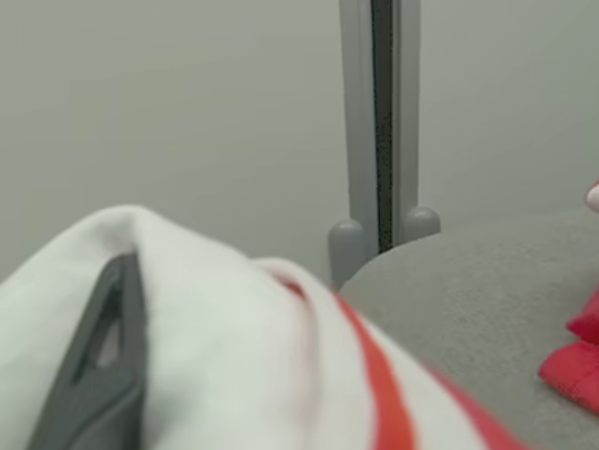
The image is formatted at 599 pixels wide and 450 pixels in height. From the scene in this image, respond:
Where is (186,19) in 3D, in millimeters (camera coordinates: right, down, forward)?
(-110, -196, 678)

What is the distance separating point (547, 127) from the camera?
814 millimetres

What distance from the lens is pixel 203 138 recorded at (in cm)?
73.0

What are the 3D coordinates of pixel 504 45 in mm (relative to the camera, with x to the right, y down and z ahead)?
(197, -178, 764)

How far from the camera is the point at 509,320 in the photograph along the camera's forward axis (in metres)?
0.412

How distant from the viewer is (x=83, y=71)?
0.673m

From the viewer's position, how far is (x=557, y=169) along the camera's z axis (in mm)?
839

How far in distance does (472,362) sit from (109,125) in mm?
452

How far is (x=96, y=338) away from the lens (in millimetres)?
82

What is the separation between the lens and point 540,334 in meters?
0.394

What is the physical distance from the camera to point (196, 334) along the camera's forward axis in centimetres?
7.9

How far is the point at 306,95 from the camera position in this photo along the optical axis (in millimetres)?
738

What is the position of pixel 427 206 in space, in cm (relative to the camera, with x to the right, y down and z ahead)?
(13.4, -1.9, 82.7)

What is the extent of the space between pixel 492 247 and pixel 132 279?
43.2 cm

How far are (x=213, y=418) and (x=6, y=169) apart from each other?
69.3 centimetres

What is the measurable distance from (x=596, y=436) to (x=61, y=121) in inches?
21.56
